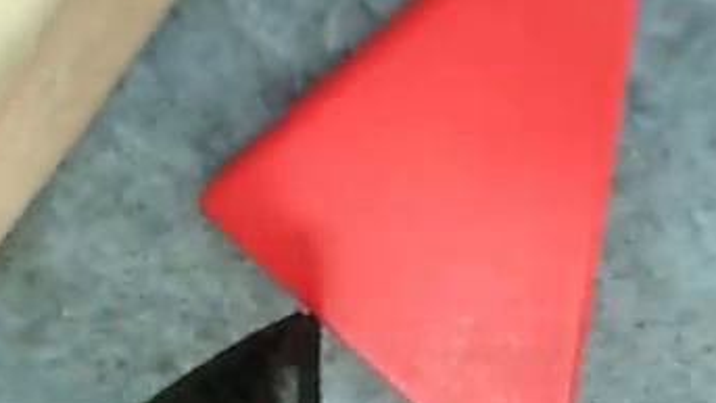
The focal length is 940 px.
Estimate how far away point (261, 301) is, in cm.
12.8
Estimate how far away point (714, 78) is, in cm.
10.9
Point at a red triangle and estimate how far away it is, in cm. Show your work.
Pixel: (424, 197)
Opposite edges: (289, 112), (612, 163)
Span in pixels = √((612 − 289)² + (163 − 112)²) = 327 px
True span ≈ 3.7 cm
Depth = focal length × true span / span in pixels = 940 × 3.7 / 327 = 10.6 cm
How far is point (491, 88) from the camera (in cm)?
10.4
